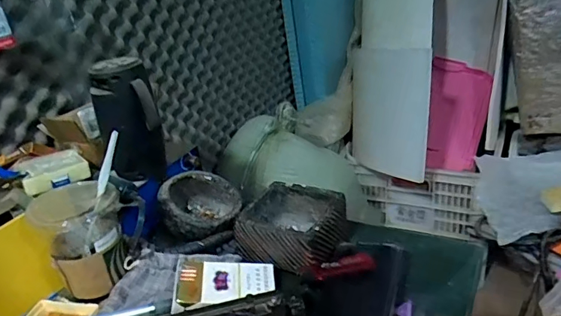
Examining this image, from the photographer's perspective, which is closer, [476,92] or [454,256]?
[454,256]

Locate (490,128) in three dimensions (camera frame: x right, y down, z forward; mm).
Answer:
(639, -88, 1404)

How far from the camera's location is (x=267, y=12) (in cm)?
111.9

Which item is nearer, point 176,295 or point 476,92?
point 176,295

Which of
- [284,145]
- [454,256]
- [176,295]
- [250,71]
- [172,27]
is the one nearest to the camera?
[176,295]

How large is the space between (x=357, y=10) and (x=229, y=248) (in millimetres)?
909

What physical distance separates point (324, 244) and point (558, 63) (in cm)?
98.9

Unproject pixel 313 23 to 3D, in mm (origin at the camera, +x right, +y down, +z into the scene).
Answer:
(85, -350, 1201)

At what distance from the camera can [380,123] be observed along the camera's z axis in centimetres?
128.2

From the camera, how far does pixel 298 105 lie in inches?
52.37

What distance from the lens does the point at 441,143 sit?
4.285ft

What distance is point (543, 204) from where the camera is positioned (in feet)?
3.427

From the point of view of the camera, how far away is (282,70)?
1.249 m

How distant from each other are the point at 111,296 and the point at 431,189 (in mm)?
936

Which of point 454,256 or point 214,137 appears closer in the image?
point 454,256

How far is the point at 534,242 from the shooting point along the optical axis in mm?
1019

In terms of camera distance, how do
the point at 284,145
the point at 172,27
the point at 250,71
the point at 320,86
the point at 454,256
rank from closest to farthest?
the point at 454,256, the point at 172,27, the point at 284,145, the point at 250,71, the point at 320,86

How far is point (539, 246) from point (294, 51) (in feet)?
2.471

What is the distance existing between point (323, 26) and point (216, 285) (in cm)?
88.7

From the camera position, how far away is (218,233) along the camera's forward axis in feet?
1.884

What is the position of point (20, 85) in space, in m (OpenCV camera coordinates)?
(-0.357, -0.099, 0.632)

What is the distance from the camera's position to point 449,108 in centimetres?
130.6

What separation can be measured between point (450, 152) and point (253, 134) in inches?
24.46
